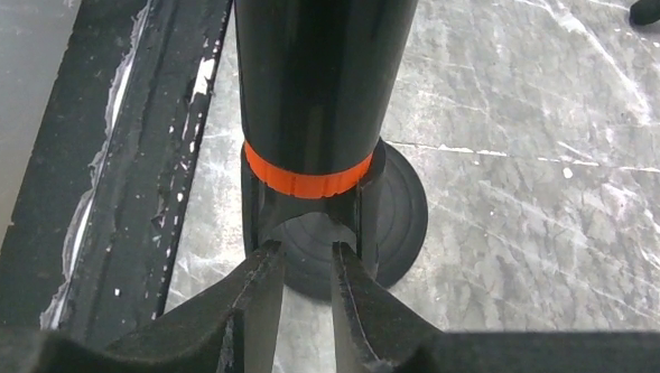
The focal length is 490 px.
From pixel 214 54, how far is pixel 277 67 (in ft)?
0.992

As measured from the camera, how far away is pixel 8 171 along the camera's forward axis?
0.339 m

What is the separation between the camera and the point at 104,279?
0.315 metres

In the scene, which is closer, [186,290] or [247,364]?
[247,364]

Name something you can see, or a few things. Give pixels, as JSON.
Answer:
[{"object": "holder clip", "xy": [257, 212]}, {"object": "orange ring", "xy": [309, 186]}]

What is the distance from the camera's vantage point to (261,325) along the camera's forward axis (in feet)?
0.389

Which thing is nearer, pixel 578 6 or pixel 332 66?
pixel 332 66

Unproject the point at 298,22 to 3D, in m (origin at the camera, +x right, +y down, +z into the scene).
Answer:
(-0.005, -0.027, 0.079)

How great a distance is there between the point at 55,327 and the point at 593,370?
343 millimetres

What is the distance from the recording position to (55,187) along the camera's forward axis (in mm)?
334

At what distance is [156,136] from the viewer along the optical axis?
13.67 inches

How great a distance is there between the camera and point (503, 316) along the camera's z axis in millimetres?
303

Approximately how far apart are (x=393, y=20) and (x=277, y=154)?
39 millimetres

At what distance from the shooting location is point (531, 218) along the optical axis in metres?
0.322

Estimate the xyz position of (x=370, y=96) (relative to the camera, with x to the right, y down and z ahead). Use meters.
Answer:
(0.008, -0.018, 0.096)

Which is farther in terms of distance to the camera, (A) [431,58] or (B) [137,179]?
(A) [431,58]

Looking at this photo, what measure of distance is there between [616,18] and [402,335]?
1.269 ft

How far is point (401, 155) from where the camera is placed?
335mm
